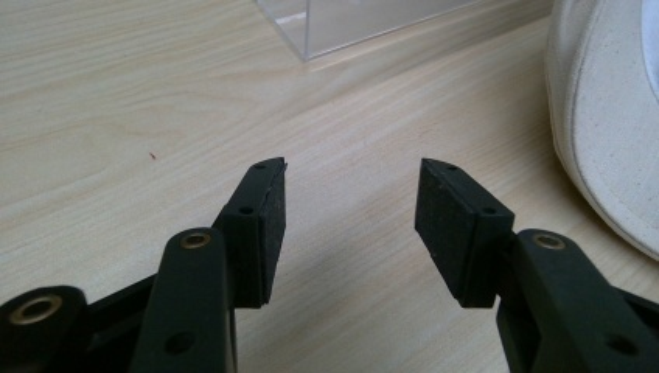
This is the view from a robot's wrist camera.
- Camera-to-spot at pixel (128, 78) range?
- roughly 0.166 meters
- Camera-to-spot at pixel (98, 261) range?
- roughly 0.121 meters
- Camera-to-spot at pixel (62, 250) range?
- roughly 0.122 meters
